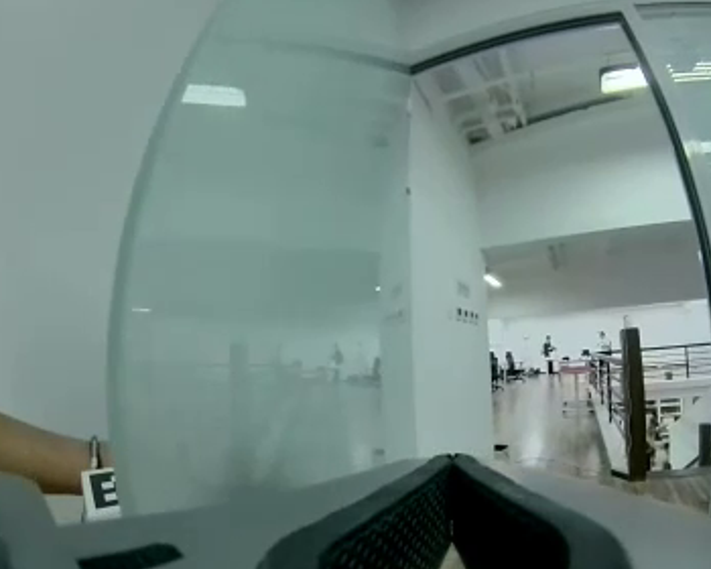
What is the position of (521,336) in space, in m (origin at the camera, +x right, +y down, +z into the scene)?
(1.744, 0.559, 2.916)

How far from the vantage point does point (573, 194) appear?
2.090 meters

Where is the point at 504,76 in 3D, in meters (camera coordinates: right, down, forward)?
(1.009, -1.611, 1.890)

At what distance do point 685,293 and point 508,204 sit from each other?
190.4 cm

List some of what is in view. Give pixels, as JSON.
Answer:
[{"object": "open doorway", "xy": [600, 370]}]

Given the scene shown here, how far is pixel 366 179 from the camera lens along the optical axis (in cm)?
123.1

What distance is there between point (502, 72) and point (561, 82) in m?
0.529

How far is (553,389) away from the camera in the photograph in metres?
2.939

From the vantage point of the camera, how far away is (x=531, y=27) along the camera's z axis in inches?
32.35

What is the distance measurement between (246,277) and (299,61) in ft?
2.712

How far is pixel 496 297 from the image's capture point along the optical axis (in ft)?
9.565

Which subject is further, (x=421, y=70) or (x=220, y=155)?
(x=421, y=70)

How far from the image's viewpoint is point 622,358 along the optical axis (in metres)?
1.621

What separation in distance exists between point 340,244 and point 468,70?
6.121ft

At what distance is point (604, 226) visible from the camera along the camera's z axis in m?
1.893

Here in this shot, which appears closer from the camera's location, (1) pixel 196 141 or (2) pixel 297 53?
(1) pixel 196 141

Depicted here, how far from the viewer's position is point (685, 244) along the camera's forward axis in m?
1.710

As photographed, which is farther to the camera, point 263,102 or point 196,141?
point 263,102
